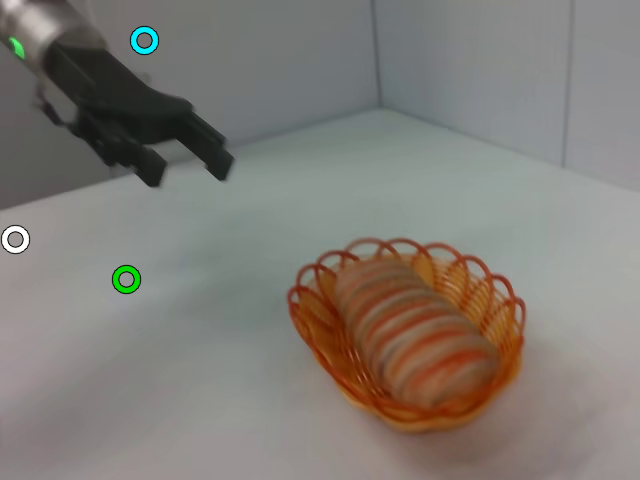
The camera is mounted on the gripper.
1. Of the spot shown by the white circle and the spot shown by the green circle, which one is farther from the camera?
spot shown by the white circle
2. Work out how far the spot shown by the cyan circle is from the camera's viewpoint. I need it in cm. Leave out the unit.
79.7
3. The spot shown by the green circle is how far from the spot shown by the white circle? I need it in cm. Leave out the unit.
21.9
